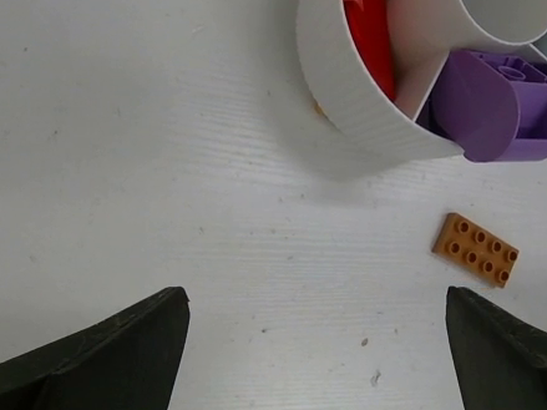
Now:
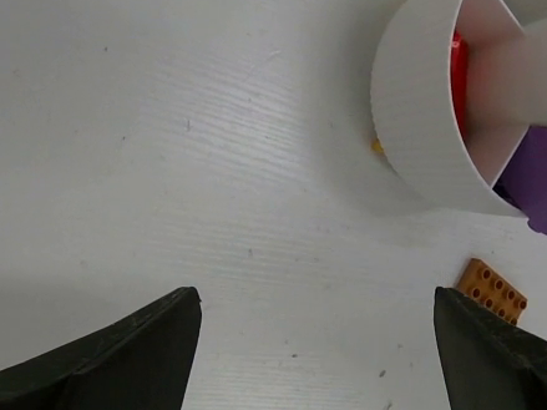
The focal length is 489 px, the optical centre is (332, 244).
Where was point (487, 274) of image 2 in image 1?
[465, 227]
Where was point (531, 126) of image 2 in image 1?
[451, 51]
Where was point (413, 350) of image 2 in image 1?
[395, 316]
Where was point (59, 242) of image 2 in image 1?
[6, 239]
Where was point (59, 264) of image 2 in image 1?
[9, 261]
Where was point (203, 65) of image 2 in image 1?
[125, 51]
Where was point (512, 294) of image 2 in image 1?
[499, 246]
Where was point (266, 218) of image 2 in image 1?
[212, 195]
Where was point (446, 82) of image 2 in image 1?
[343, 17]
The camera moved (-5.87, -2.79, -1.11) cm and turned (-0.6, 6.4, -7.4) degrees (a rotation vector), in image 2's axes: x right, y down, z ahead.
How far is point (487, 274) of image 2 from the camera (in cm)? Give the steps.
Match in image 1: (465, 227)
Lens distortion: small
With the camera's turn undone = (465, 227) rotated by (0.6, -6.4, 7.4) degrees = (409, 236)
Disparity in x = 409 - 487 = -78 px
Pixels from centre = 409 - 332 = 77 px
Depth = (focal length × move right - pixels from centre × move ahead) / disparity = (489 × (-5.87) - 77 × (-1.11)) / (-78) = (-2870.43 - (-85.47)) / (-78) = -2784.96 / (-78) = 35.7 cm
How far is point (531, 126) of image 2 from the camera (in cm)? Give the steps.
Match in image 1: (451, 51)
Lens distortion: small
With the camera's turn undone = (451, 51) rotated by (0.6, -6.4, 7.4) degrees = (418, 63)
Disparity in x = 418 - 531 = -113 px
Pixels from centre = 418 - 332 = 86 px
Depth = (focal length × move right - pixels from centre × move ahead) / disparity = (489 × (-5.87) - 86 × (-1.11)) / (-113) = (-2870.43 - (-95.46)) / (-113) = -2774.97 / (-113) = 24.6 cm
